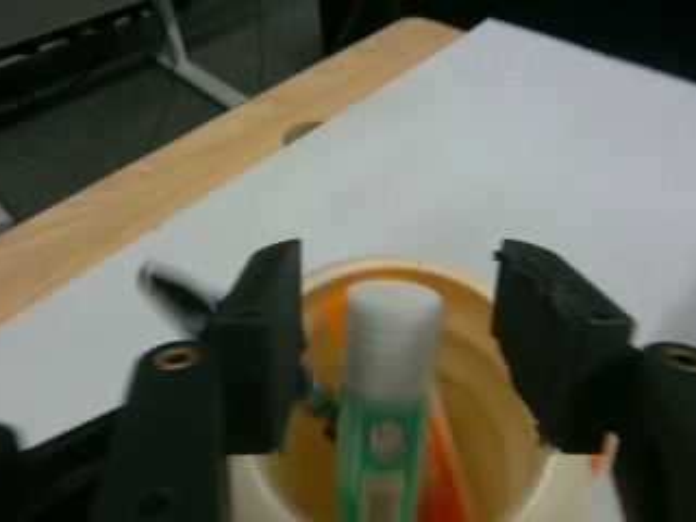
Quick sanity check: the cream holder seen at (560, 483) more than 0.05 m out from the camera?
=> Yes.
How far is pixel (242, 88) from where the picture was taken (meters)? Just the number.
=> 1.61
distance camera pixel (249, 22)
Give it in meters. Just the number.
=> 1.94
